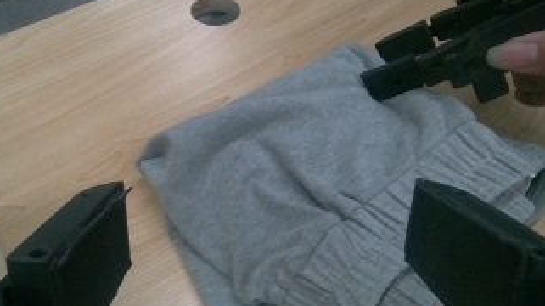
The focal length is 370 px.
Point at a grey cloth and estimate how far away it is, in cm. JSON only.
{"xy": [282, 175], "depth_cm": 22.3}
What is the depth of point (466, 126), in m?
0.215
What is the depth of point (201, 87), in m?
0.308
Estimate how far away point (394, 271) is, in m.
0.172
